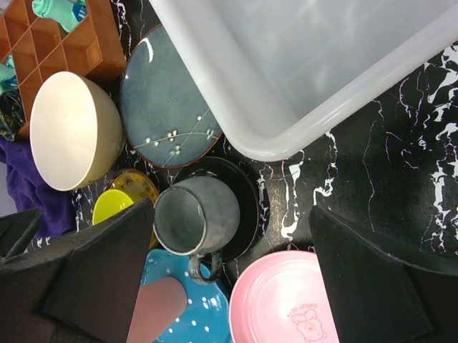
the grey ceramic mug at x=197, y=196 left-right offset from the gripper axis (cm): left: 3.5
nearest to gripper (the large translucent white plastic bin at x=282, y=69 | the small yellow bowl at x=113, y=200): large translucent white plastic bin
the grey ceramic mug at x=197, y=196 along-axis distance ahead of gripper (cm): 9.9
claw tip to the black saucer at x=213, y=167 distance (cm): 23.3
